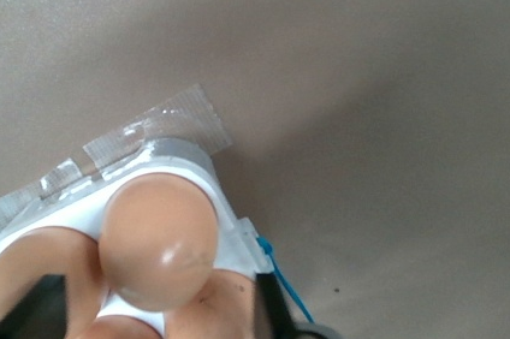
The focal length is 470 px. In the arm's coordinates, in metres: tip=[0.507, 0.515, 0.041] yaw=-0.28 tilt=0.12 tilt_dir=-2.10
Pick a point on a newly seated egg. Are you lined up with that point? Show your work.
Newly seated egg: at (160, 238)
Spot straight below the gripper: (159, 293)
Error right in the picture ≈ 0.002 m
Error up in the picture ≈ 0.026 m
Picture right, in the arm's axes = (cos(yaw), sin(yaw)) = (cos(-0.28), sin(-0.28)) = (0.961, -0.276)
Picture up, in the arm's axes = (-sin(yaw), cos(yaw)) = (0.276, 0.961)
Move = error right × picture right + error up × picture up = 0.002 × (0.961, -0.276) + 0.026 × (0.276, 0.961) = (0.009, 0.024) m
Goal = tip + move = (0.507, 0.515) + (0.009, 0.024) = (0.516, 0.539) m
Distance to move = √(0.009² + 0.024²) = 0.026 m
Lined up (within 0.02 m)? 0.026 ≥ 0.02, so no
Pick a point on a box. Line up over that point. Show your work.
Box: at (162, 166)
Spot straight below the gripper: (159, 293)
Error right in the picture ≈ 0.001 m
Error up in the picture ≈ 0.043 m
Picture right, in the arm's axes = (cos(yaw), sin(yaw)) = (cos(-0.28), sin(-0.28)) = (0.961, -0.276)
Picture up, in the arm's axes = (-sin(yaw), cos(yaw)) = (0.276, 0.961)
Move = error right × picture right + error up × picture up = 0.001 × (0.961, -0.276) + 0.043 × (0.276, 0.961) = (0.013, 0.041) m
Goal = tip + move = (0.507, 0.515) + (0.013, 0.041) = (0.520, 0.556) m
Distance to move = √(0.013² + 0.041²) = 0.043 m
Already lined up (within 0.02 m)? 0.043 ≥ 0.02, so no
